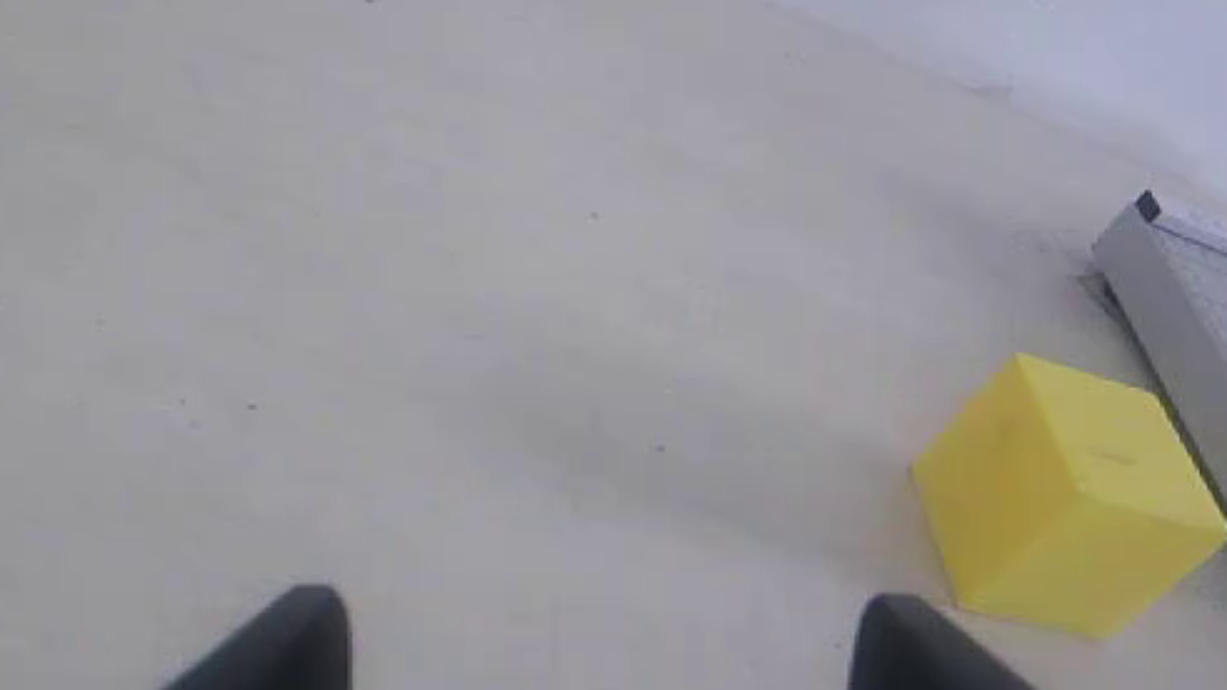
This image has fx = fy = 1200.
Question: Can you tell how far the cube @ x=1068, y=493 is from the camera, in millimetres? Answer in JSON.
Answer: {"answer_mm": 353}

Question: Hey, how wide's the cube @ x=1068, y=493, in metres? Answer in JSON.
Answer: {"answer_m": 0.091}

